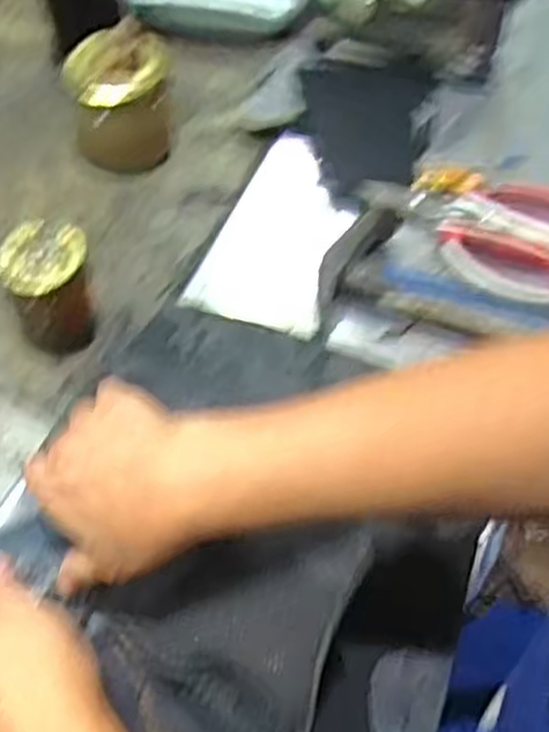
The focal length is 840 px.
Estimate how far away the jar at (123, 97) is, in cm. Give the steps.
Edge pixels: (123, 18), (123, 175)
Physical size: about 12.9 cm
Size in the image = 175 - 18 = 157 px
Distance from the camera = focal length * physical size / size in the image = 840 * 12.9 / 157 = 69.0 cm
